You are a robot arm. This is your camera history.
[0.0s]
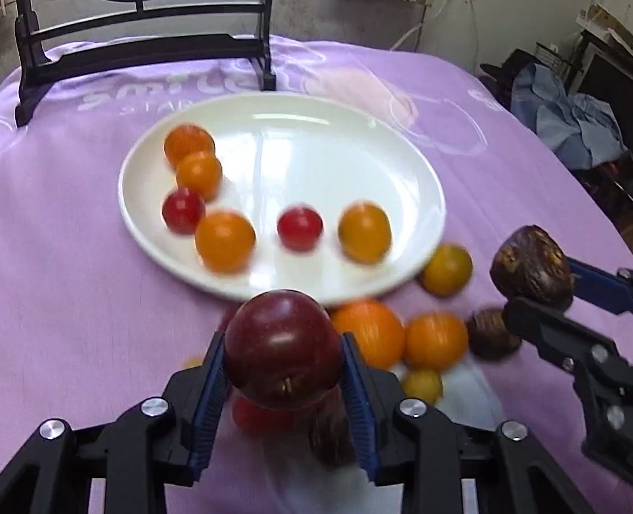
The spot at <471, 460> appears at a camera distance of 65 mm.
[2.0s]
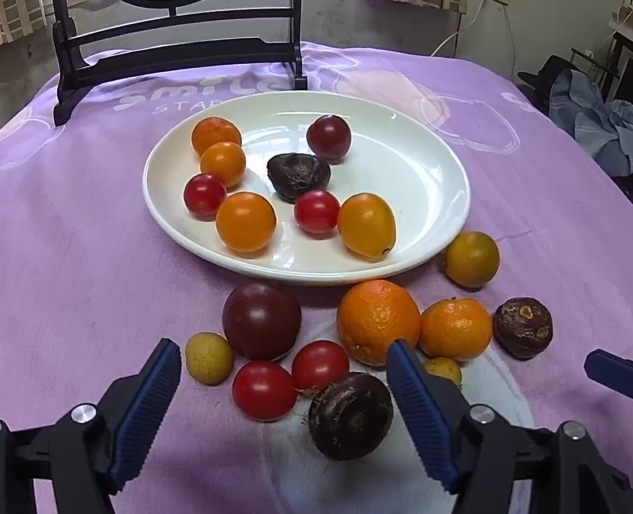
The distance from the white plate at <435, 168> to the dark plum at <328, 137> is 96 mm.
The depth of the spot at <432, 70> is 514 mm.
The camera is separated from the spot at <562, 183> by 339 mm.
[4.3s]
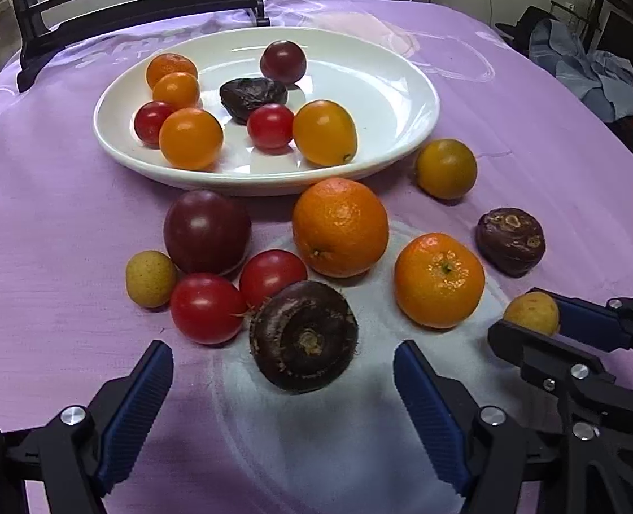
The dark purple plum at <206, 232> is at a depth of 140 mm.
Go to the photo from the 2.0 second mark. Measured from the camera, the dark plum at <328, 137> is 279 mm away.
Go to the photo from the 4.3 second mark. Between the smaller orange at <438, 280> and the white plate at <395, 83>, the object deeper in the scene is the white plate.
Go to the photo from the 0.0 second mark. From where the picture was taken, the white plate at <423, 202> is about 274 mm away.
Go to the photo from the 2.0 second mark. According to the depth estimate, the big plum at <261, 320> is 162 mm from the camera.
